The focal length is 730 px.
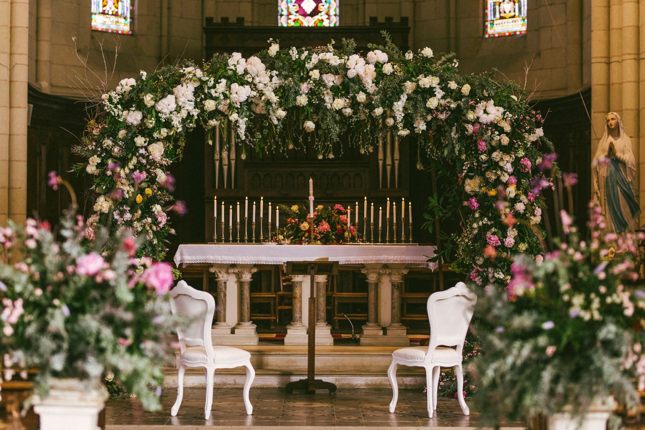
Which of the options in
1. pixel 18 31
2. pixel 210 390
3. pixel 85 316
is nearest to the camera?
pixel 85 316

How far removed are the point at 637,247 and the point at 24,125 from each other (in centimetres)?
659

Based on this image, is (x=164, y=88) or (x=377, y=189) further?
(x=377, y=189)

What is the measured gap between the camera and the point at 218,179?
11320mm

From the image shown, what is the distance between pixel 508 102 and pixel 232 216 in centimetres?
585

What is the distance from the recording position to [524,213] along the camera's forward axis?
670 centimetres

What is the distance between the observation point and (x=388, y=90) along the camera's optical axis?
6.50 m

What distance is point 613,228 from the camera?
712 cm

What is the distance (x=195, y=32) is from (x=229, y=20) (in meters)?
0.63

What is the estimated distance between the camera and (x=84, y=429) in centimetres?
329

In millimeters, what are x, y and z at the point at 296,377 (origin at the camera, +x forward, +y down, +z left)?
(7230, 1610, 253)

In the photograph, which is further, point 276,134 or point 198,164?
point 198,164

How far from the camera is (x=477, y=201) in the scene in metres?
6.73

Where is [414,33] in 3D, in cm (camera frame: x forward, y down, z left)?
(1231, -306, -155)

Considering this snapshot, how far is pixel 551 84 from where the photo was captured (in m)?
11.0

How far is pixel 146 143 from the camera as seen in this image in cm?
659

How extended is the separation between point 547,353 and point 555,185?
691 cm

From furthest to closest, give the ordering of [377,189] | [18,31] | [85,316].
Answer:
[377,189]
[18,31]
[85,316]

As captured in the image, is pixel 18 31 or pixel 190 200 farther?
pixel 190 200

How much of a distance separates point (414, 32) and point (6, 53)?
21.9 feet

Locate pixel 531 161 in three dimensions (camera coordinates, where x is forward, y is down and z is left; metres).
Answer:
(6.80, -0.50, -1.94)

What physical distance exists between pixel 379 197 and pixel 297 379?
461 cm

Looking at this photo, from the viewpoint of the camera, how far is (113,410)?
20.0 feet
